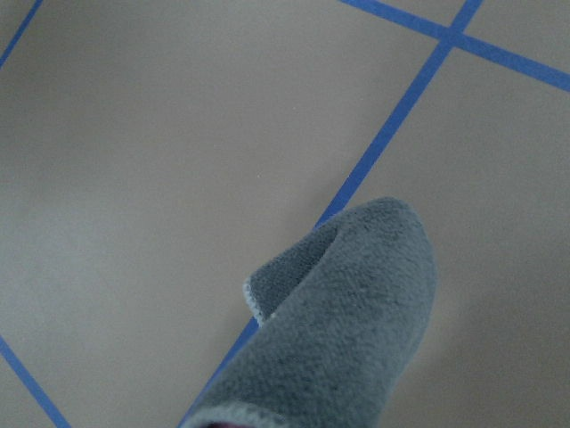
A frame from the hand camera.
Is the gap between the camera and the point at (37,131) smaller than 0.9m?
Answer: Yep
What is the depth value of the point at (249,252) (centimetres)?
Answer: It's about 29.4cm away.
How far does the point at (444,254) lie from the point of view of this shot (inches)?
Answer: Looks like 9.8in.
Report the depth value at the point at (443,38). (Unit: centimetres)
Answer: The depth is 27.4cm.
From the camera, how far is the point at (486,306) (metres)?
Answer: Roughly 0.236m.
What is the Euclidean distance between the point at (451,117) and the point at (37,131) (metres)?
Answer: Just about 0.366m.
